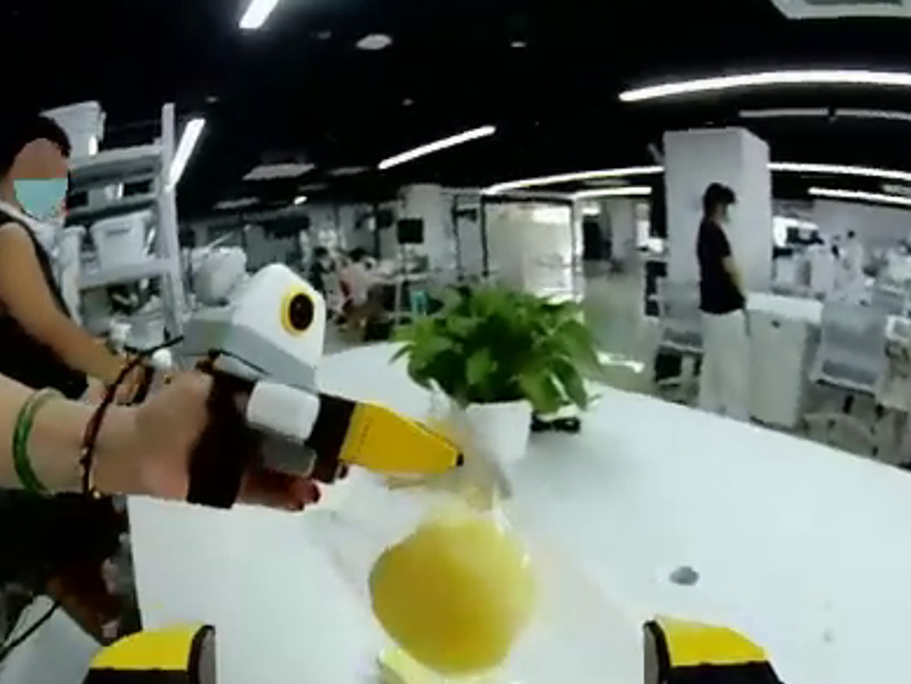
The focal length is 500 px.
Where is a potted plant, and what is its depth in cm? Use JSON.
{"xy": [497, 352], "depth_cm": 81.9}
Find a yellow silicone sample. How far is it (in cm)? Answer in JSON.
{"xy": [453, 589], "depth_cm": 20.1}
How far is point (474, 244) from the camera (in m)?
5.979
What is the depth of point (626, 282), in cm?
496.9
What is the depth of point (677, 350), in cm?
324.7
